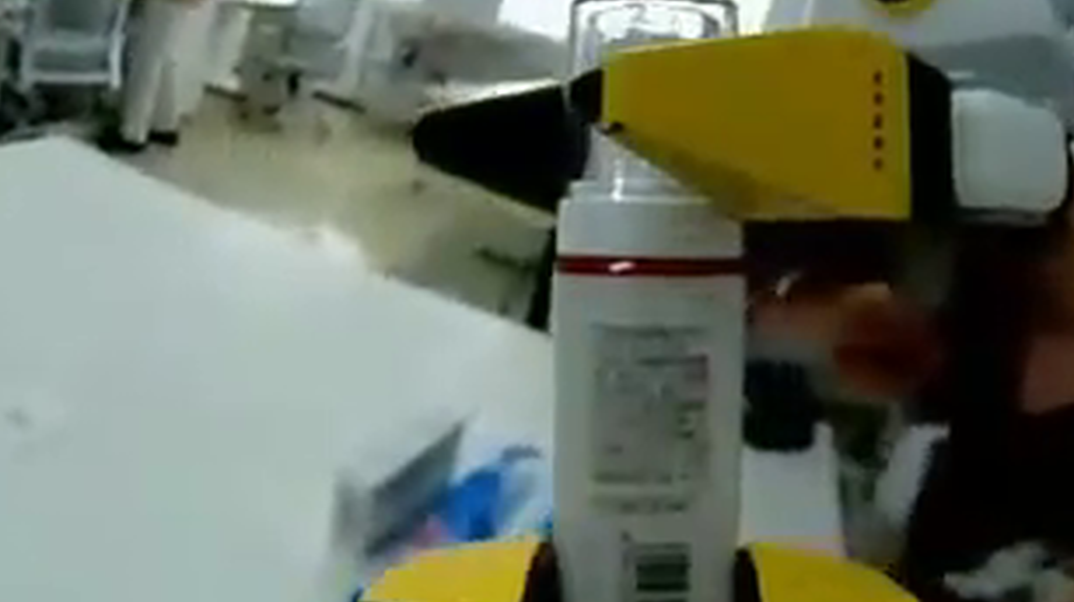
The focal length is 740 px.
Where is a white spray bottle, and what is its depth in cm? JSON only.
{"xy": [652, 306], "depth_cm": 9.6}
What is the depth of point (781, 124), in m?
0.086
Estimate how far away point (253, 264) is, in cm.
75.1
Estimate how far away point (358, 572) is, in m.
0.394
